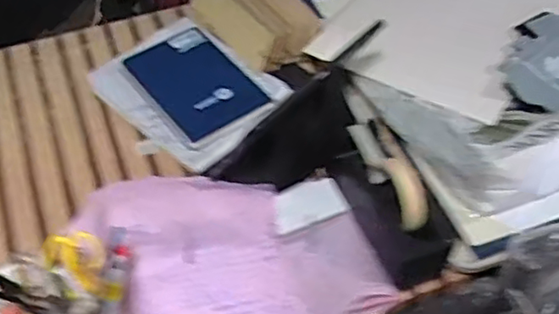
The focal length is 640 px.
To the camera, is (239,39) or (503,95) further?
(239,39)

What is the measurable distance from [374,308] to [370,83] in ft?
1.09

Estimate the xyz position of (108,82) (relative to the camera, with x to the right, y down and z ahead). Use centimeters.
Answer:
(-25.3, -11.1, 95.1)

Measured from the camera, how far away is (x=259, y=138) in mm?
756

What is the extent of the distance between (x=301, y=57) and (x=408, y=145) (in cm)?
22.1

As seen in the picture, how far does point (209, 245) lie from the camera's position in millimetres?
742

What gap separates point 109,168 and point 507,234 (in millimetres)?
523

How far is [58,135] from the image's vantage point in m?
0.90

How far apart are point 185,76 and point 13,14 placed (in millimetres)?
651

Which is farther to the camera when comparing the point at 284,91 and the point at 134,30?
the point at 134,30

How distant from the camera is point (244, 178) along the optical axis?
0.84 meters

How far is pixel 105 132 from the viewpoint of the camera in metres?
0.91

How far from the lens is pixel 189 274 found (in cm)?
70.8

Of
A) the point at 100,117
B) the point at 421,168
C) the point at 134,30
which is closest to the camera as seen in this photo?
the point at 421,168

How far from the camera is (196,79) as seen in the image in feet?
3.09

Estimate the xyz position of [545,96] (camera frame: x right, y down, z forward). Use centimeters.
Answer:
(36.0, -8.3, 88.0)

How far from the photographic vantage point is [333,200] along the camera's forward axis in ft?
2.71

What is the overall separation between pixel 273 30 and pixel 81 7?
2.260 ft

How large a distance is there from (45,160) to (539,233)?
0.64 metres

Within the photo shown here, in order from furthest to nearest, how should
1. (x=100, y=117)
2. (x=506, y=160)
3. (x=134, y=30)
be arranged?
1. (x=134, y=30)
2. (x=100, y=117)
3. (x=506, y=160)

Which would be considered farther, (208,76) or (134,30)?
(134,30)

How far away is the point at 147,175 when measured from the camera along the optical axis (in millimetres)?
858

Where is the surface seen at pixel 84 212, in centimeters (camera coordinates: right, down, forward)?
(-24.4, 7.0, 79.7)
